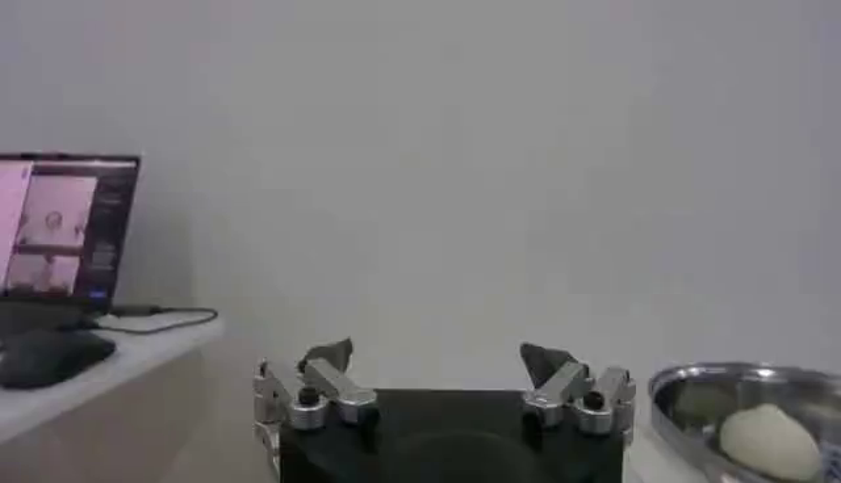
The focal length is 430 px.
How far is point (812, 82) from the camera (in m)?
0.579
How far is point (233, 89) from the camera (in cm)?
75.9
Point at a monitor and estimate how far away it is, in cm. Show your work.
Location: (66, 192)
Edges: (64, 304), (69, 156)
Span in pixels = √((69 - 64)² + (304 - 156)²) = 148 px
True span ≈ 24.9 cm
Distance = focal length × true span / span in pixels = 430 × 24.9 / 148 = 72.3 cm
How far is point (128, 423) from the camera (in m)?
0.882
